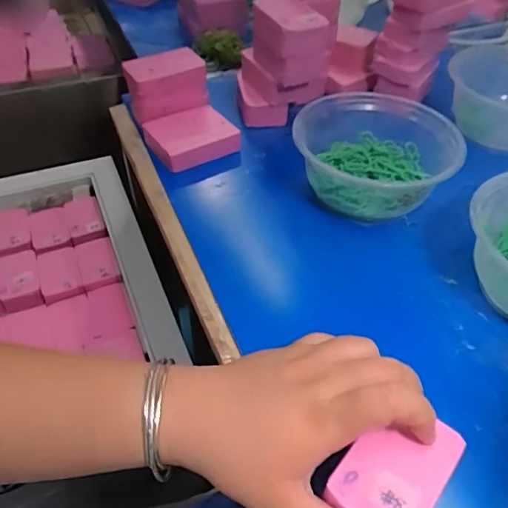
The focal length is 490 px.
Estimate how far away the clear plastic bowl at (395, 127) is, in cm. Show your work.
Endpoints: (294, 144), (466, 145)
Real size: about 15.3 cm
Size in the image = sqrt((466 - 294)^2 + (145 - 144)^2) = 172 px
Distance = focal length * real size / size in the image = 490 * 15.3 / 172 = 43.6 cm
